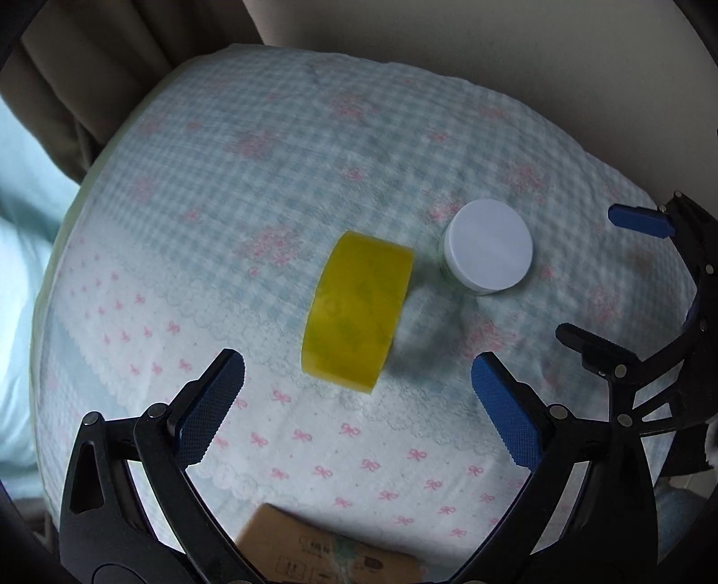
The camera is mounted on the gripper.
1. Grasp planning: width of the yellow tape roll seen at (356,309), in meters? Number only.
0.043
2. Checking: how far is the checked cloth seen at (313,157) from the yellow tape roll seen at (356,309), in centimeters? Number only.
18.3
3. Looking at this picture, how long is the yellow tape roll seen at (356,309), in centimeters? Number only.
8.4
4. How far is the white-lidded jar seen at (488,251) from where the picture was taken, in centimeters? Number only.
18.1
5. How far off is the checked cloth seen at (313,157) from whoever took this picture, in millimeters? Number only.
251
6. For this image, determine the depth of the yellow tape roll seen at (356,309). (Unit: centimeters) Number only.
13.2
